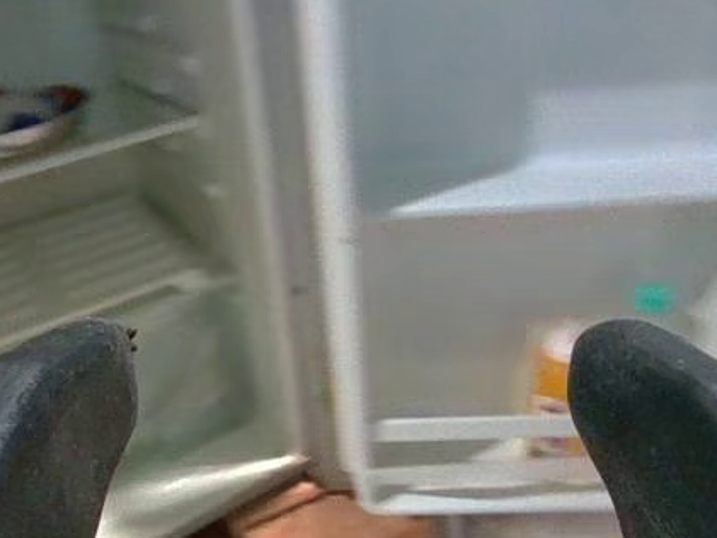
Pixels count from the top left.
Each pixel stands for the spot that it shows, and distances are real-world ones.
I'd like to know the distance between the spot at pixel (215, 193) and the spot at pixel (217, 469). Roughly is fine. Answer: 336 mm
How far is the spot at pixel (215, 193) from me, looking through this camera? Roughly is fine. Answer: 736 mm
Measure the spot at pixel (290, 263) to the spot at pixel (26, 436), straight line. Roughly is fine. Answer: 606 mm
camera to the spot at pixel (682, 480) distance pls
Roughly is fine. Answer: 76 mm
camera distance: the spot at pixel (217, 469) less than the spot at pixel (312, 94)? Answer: no
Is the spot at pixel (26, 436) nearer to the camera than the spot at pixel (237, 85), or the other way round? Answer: the spot at pixel (26, 436)
